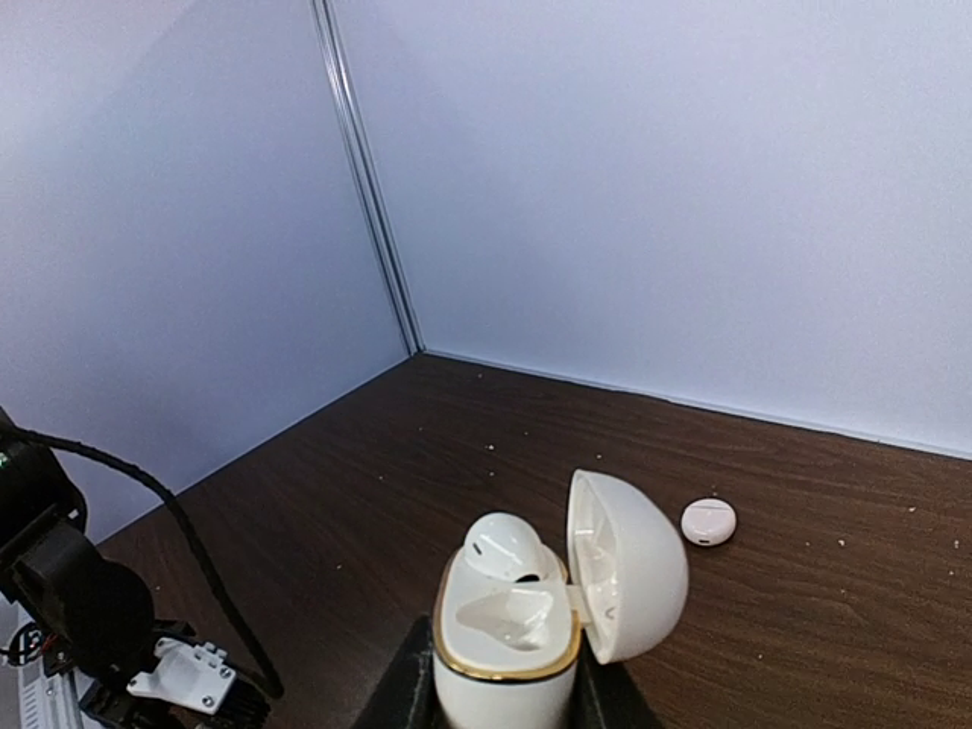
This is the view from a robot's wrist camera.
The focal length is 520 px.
I'm curious how wide the white earbud is. About 1.5 centimeters.
Using depth, how far is the charging case @ (508,637) from the white earbud @ (504,550)? Straight line: 1.9 centimeters.
